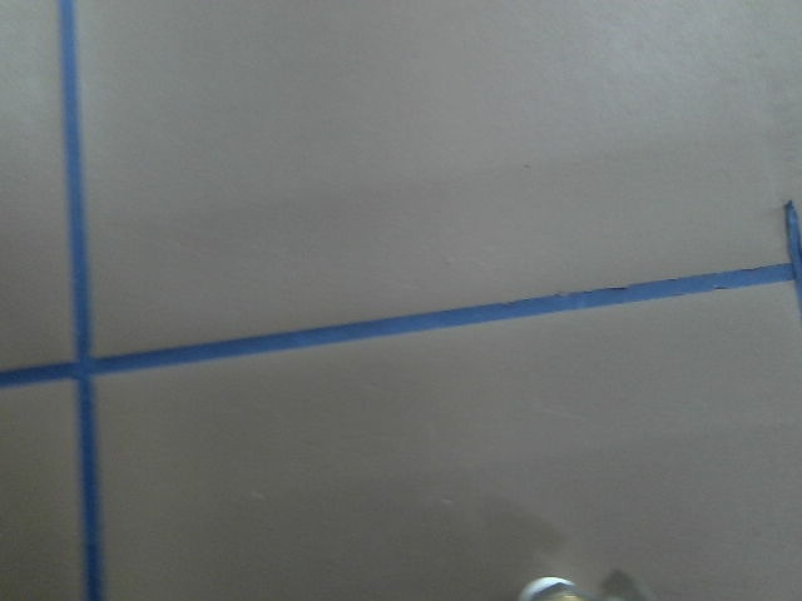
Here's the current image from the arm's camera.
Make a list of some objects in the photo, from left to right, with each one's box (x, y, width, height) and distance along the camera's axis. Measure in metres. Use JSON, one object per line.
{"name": "blue tape", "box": [0, 363, 78, 25], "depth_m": 0.321}
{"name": "blue tape", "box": [59, 0, 45, 601], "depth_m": 0.326}
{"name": "blue tape", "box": [95, 264, 697, 110], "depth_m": 0.327}

